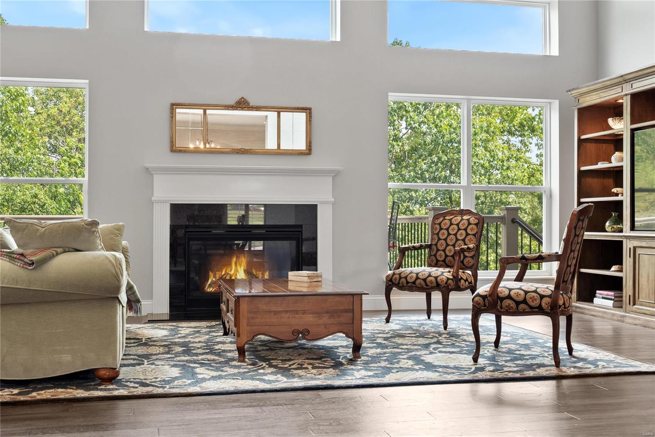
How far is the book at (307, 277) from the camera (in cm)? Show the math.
Edge pixels: (288, 276), (322, 276)
Physical span ≈ 26.2 cm
Apparent span = 322 − 288 = 34 px
Focal length ≈ 800 px
Distance = focal length × physical span / apparent span = 800 × 26.2 / 34 = 616.5 cm
